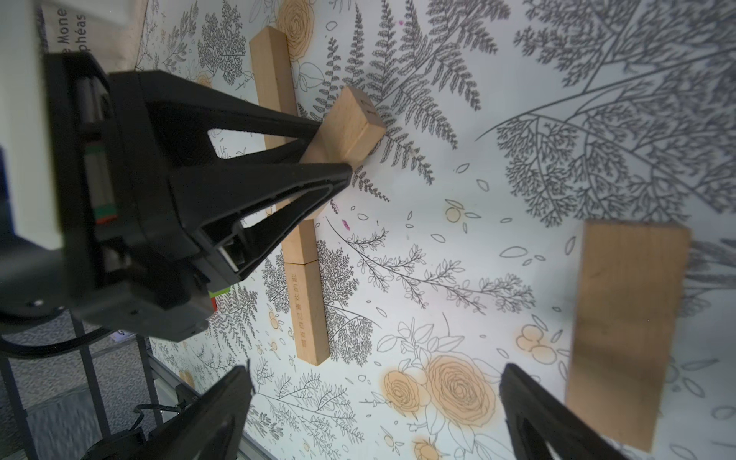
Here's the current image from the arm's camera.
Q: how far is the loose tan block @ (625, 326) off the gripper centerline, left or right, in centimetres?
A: 8.8 centimetres right.
